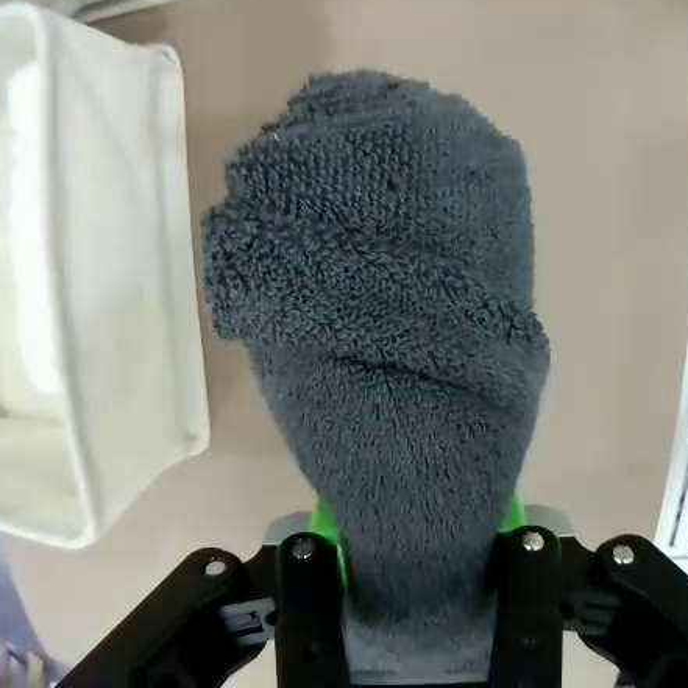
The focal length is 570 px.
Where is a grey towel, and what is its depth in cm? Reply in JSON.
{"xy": [381, 329], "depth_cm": 9.5}
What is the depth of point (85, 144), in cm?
23.0
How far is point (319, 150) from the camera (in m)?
0.093
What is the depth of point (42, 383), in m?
0.381
